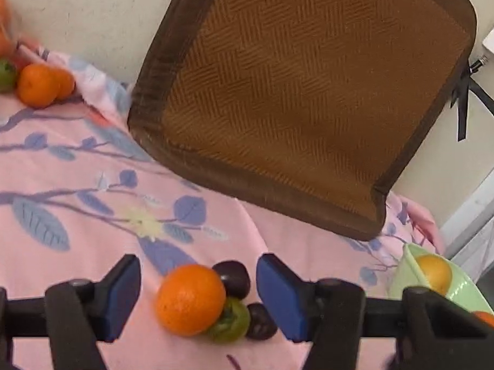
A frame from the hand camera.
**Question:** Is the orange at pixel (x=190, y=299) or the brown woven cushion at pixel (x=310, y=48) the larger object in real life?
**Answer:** The brown woven cushion

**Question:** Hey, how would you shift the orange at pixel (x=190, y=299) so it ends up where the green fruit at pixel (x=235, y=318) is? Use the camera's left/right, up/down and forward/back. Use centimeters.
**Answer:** 2.5 cm right, 1.8 cm down, 1.7 cm forward

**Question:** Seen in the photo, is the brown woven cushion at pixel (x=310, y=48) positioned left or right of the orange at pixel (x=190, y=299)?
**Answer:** Right

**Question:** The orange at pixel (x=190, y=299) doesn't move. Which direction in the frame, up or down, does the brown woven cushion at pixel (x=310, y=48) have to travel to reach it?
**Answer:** Down

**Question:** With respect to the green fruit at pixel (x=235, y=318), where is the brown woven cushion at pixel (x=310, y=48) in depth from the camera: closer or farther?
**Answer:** Farther

